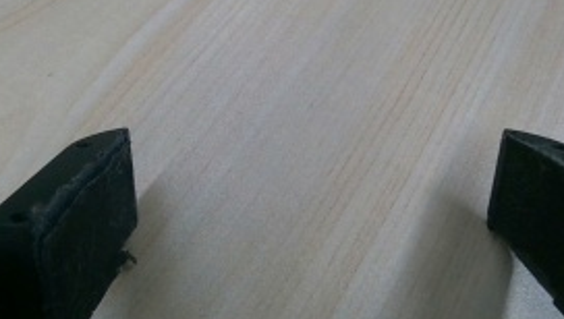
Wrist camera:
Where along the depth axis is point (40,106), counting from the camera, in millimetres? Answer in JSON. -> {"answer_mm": 117}
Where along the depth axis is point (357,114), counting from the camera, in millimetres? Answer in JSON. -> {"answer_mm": 117}
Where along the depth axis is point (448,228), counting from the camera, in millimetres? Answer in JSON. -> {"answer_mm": 106}
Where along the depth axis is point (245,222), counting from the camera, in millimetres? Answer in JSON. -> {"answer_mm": 106}
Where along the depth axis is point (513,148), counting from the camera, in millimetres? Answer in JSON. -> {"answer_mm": 85}
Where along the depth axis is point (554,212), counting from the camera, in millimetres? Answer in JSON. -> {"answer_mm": 78}
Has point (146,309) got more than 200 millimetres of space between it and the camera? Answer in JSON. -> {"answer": false}
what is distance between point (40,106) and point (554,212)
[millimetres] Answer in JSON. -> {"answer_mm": 119}
